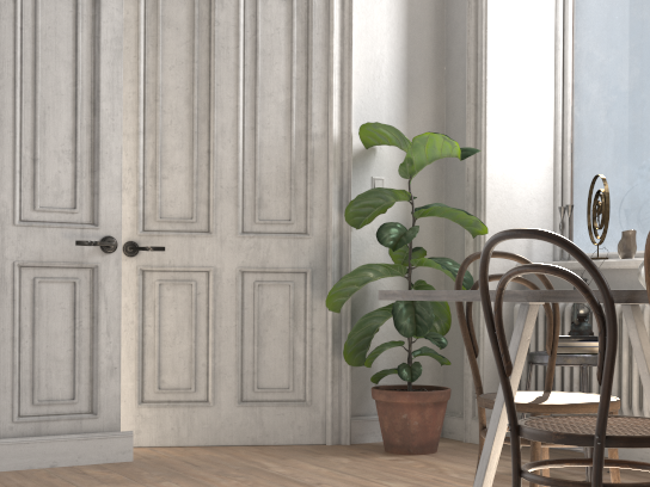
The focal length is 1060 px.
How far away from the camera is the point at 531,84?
221 inches

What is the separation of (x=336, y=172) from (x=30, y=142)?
1.52 metres

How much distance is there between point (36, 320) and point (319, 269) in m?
1.44

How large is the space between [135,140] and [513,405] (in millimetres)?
3237

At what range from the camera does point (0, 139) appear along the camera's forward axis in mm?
4647

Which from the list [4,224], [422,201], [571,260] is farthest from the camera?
[422,201]

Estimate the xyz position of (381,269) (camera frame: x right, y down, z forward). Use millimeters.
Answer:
(278, 126, 5175)

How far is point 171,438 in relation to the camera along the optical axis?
5.28 metres

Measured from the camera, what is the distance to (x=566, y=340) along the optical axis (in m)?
4.43

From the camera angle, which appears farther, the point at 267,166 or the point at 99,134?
the point at 267,166

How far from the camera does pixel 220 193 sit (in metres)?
5.36

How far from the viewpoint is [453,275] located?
16.3 ft

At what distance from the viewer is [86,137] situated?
4853 mm

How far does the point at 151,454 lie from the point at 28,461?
640 millimetres

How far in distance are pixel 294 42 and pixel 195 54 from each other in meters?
0.50

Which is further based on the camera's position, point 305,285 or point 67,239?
point 305,285

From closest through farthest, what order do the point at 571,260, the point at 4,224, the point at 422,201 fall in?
1. the point at 4,224
2. the point at 571,260
3. the point at 422,201

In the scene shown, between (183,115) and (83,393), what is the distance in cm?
149

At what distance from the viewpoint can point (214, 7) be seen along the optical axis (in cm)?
540

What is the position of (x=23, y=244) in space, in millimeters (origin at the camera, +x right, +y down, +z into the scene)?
(-1310, 5, 4675)

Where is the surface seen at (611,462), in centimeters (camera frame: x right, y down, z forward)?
(75, 57, 271)

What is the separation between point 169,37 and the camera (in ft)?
17.7
